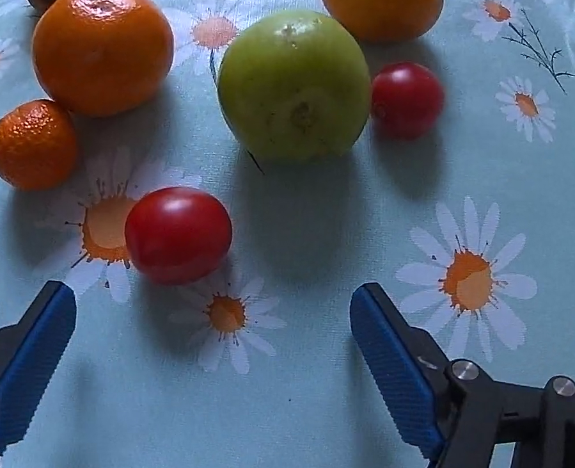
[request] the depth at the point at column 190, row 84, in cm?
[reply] 15.6 cm
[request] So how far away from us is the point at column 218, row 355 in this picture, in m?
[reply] 0.124 m
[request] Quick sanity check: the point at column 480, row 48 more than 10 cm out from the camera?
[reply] yes
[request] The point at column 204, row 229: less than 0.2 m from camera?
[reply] yes
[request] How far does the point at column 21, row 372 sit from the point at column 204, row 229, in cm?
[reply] 6.5 cm
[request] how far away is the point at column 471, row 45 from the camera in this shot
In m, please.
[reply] 0.178 m
